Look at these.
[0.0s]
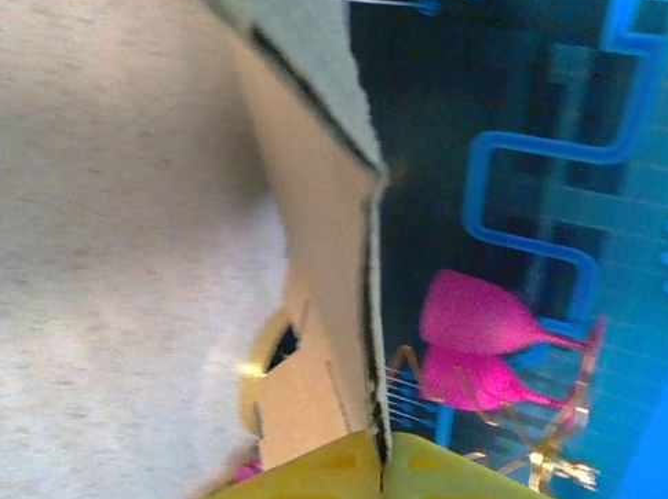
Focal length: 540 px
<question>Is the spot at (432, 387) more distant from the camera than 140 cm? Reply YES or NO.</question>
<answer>NO</answer>
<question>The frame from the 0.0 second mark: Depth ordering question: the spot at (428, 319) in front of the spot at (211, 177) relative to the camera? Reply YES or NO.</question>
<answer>NO</answer>
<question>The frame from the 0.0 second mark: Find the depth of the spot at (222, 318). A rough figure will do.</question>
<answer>approximately 48 cm</answer>
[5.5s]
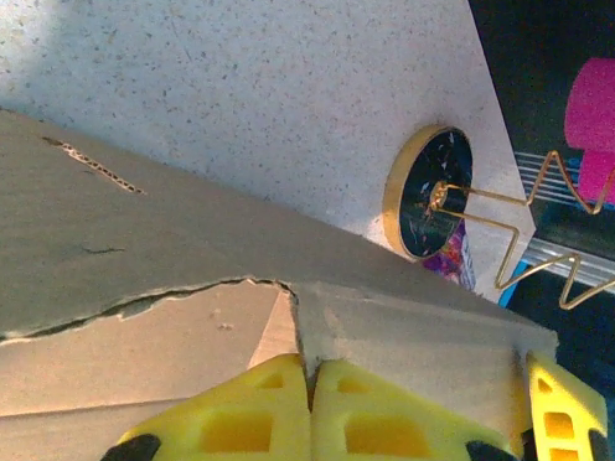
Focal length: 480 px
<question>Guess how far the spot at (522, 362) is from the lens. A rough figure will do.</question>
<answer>approximately 21 cm</answer>
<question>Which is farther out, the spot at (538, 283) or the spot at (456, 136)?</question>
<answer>the spot at (538, 283)</answer>
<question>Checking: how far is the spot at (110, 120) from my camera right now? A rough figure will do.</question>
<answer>approximately 29 cm</answer>
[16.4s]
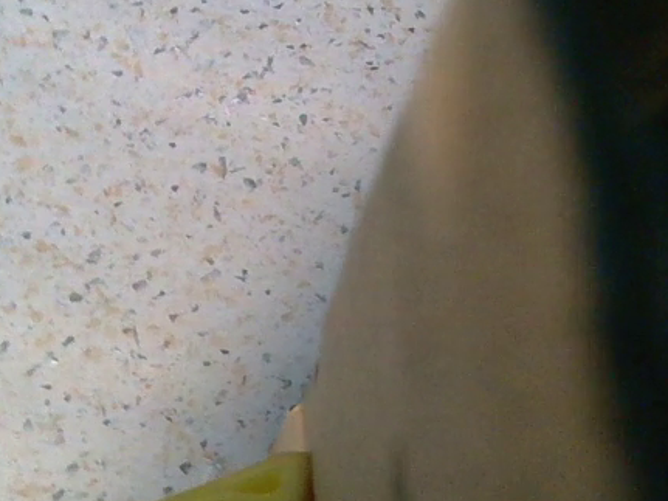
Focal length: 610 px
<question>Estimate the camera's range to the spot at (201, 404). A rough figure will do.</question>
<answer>approximately 16 cm</answer>
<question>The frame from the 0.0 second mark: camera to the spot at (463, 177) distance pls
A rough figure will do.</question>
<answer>approximately 57 cm</answer>
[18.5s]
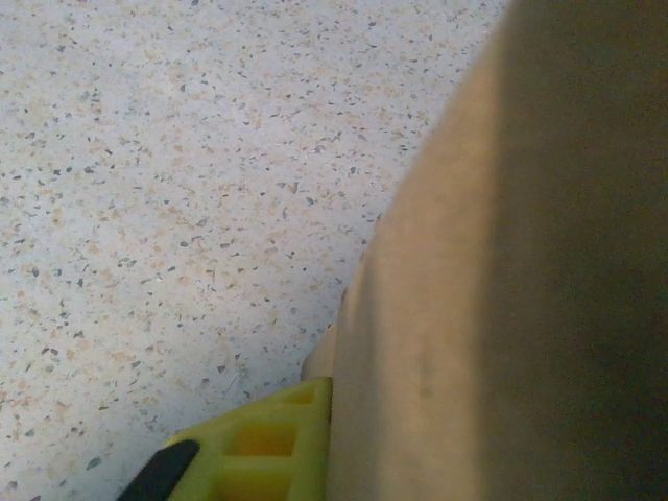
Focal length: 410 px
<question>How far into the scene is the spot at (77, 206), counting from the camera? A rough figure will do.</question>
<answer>approximately 16 cm</answer>
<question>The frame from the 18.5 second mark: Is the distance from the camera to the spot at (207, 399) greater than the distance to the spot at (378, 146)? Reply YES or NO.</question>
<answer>NO</answer>
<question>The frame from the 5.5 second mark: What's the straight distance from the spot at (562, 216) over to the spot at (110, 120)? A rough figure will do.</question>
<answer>approximately 74 cm</answer>
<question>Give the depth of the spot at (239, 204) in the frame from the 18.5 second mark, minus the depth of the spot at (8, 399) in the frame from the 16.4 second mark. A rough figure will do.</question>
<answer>3 cm</answer>
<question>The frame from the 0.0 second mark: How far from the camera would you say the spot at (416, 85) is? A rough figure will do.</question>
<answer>approximately 55 cm</answer>
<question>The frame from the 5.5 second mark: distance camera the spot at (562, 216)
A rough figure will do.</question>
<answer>approximately 79 cm</answer>
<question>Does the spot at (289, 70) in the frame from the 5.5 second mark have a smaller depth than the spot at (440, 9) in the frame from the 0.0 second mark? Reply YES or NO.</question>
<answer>YES</answer>
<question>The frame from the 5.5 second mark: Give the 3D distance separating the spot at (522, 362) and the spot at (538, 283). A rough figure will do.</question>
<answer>approximately 76 cm</answer>
